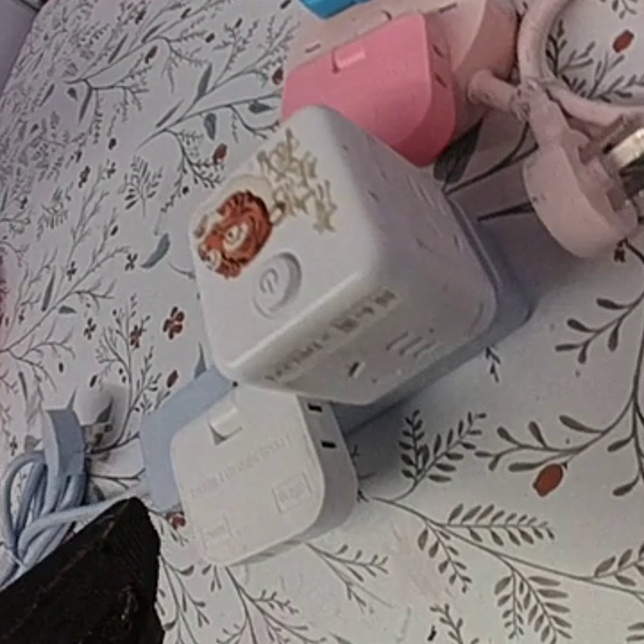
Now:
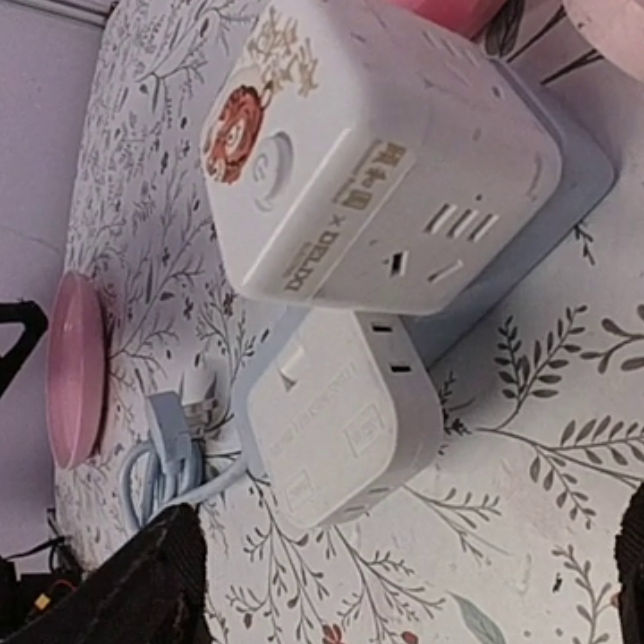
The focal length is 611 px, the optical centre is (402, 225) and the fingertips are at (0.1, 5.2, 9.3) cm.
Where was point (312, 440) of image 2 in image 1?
[237, 492]
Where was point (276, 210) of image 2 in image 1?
[277, 318]
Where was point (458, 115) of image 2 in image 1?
[436, 271]
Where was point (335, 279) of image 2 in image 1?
[306, 376]
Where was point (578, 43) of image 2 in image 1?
[518, 192]
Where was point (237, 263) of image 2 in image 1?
[223, 347]
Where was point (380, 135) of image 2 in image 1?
[382, 285]
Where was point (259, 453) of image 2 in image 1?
[178, 492]
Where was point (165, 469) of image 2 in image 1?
[52, 482]
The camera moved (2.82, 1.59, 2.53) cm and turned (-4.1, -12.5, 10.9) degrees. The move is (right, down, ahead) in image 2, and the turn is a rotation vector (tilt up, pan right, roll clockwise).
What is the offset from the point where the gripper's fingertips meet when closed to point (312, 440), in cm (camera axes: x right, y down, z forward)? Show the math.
In image 1: (237, 492)
Lens distortion: large, but it mostly cancels out here
Without the rotation = (237, 492) rotated by (4.1, 12.5, -10.9) degrees = (422, 448)
Shift in x = 422 - 312 = 110 px
Pixels from centre = 422 - 402 = 20 px
Depth = (focal length × move right - pixels from centre × move ahead) / shift = (611 × 2.82 - 20 × 2.53) / 110 = (1723.02 - 50.6) / 110 = 1672.42 / 110 = 15.2 cm
Right of the camera ≈ -2.4 cm
Down from the camera ≈ 5.6 cm
From the fingertips = (right, down, depth) - fingertips = (-2.4, 5.6, 15.2) - (0.1, 5.2, 9.3) = (-2.5, 0.4, 5.9) cm
Between the fingers? no
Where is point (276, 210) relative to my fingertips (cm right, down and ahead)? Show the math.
In image 1: (277, 318)
Lens distortion: small
Without the rotation = (277, 318) rotated by (4.1, 12.5, -10.9) degrees = (427, 281)
Shift in x = 427 - 276 = 151 px
Pixels from centre = 427 - 402 = 25 px
Depth = (focal length × move right - pixels from centre × move ahead) / shift = (611 × 2.82 - 25 × 2.53) / 151 = (1723.02 - 63.25) / 151 = 1659.77 / 151 = 11.0 cm
Right of the camera = (x - centre x) × depth / focal length = (276 - 402) × 11.0 / 611 = -2.3 cm
Down from the camera = (y - centre y) × depth / focal length = (210 - 225) × 11.0 / 611 = -0.3 cm
From the fingertips = (right, down, depth) - fingertips = (-2.3, -0.3, 11.0) - (0.1, 5.2, 9.3) = (-2.4, -5.5, 1.7) cm
Between the fingers? no
